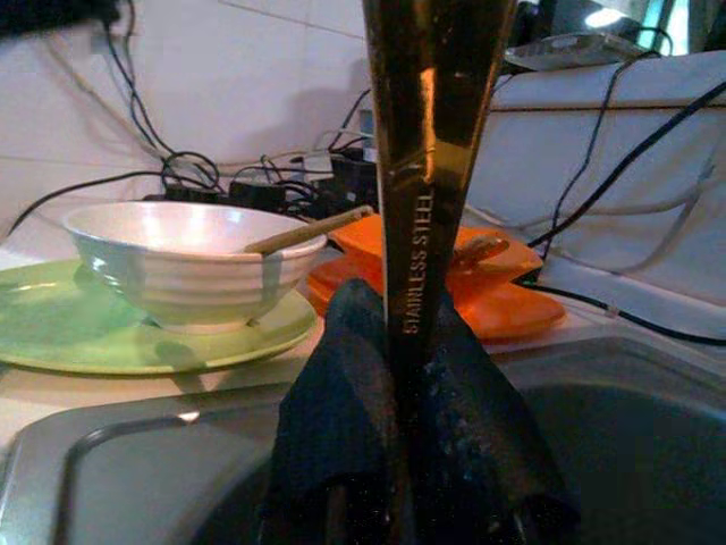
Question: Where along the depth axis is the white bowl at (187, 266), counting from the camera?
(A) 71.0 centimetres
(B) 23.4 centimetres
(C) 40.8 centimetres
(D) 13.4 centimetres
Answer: (B)

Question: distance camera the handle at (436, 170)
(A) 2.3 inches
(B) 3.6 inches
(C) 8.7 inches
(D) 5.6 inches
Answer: (A)

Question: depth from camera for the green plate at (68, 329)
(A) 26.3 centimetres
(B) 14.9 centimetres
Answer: (A)

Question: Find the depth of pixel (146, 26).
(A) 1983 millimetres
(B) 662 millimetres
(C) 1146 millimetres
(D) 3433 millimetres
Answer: (B)

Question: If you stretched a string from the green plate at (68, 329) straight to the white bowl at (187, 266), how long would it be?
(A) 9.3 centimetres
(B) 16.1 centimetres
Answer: (A)

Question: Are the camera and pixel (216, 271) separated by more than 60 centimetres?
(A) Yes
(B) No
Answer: (B)

